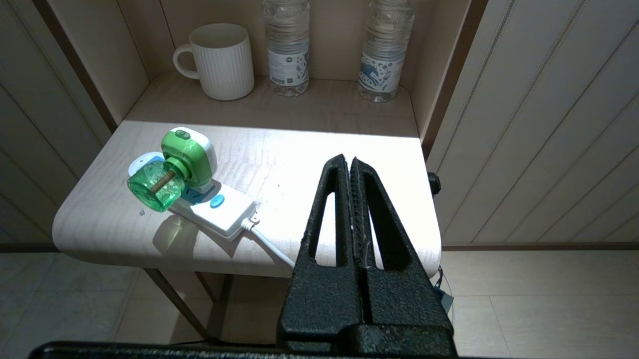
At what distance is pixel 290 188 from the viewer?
15.44 inches

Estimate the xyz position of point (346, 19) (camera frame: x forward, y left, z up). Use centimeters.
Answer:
(49.1, -4.0, 24.6)

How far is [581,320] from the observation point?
36.71 inches

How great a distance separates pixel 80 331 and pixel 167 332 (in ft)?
0.84

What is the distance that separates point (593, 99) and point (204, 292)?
1116 millimetres

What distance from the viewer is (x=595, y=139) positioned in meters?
0.66

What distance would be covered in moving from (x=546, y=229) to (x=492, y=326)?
1.052 ft

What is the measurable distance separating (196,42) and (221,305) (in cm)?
80.6

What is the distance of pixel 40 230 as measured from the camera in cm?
102.4

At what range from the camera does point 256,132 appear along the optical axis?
0.46 m

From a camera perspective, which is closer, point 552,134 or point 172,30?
point 172,30

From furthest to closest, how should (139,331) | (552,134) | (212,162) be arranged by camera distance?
1. (139,331)
2. (552,134)
3. (212,162)

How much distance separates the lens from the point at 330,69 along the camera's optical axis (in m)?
0.55

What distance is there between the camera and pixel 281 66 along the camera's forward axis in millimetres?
478

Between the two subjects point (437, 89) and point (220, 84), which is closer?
point (437, 89)

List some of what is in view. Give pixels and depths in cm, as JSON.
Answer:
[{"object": "pale wooden tabletop", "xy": [309, 164], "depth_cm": 41.7}, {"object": "long white plastic power strip", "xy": [219, 215], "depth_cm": 34.6}]

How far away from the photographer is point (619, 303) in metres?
0.96

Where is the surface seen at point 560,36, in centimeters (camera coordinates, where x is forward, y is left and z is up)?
(50.4, -38.2, 22.8)
